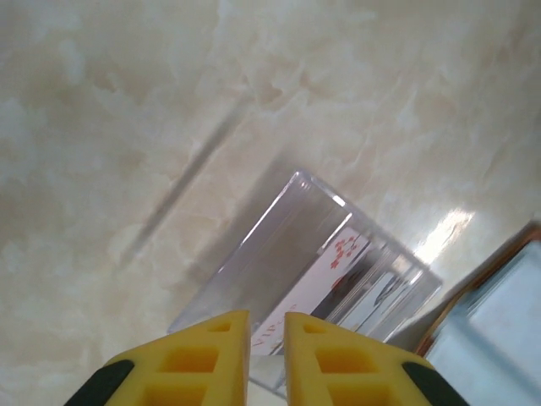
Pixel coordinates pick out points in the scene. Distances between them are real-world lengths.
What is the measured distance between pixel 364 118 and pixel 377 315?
0.129m

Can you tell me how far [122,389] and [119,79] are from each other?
19.2 centimetres

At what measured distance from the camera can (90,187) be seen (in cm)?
21.2

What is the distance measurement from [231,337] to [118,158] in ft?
0.558

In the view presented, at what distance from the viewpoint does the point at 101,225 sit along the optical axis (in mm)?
216

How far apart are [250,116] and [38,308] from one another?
7.70 inches

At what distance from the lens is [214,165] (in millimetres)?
208

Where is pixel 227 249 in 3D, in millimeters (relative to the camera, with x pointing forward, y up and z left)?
(217, -29, 24)

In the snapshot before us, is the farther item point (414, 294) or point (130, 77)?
point (414, 294)

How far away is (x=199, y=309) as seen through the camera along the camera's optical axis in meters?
0.225

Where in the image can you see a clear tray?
[254,253]

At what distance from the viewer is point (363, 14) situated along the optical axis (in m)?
0.191

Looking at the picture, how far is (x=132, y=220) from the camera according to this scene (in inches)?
8.48

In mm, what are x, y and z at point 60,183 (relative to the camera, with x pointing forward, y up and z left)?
(212, 15, 131)

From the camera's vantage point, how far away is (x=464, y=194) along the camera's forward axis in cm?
20.8

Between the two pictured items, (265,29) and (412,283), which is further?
(412,283)

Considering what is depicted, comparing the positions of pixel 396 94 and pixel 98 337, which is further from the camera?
pixel 98 337

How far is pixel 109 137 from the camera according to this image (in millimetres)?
206
